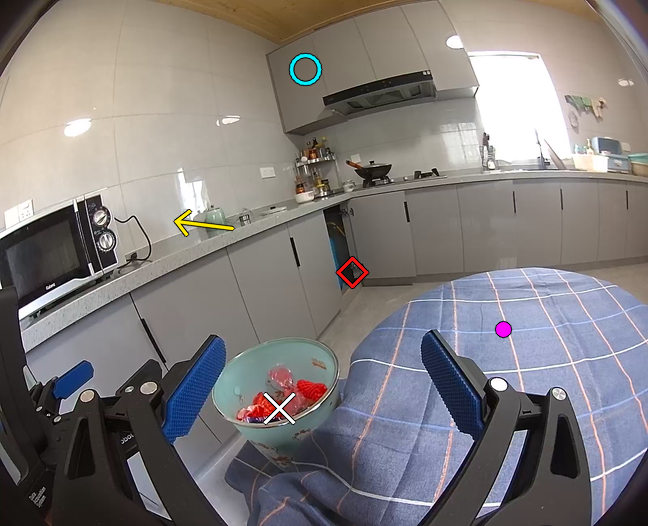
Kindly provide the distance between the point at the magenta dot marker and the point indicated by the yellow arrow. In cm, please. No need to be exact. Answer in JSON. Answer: {"estimate_cm": 146}
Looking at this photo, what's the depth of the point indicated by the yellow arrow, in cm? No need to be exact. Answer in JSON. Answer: {"estimate_cm": 122}
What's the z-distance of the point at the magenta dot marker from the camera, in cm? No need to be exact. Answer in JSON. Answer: {"estimate_cm": 31}
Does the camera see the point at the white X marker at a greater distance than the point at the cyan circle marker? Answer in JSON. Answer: {"estimate": false}
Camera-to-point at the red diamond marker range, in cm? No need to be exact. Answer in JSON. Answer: {"estimate_cm": 207}
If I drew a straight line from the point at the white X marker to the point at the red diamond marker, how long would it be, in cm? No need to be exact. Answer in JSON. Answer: {"estimate_cm": 168}
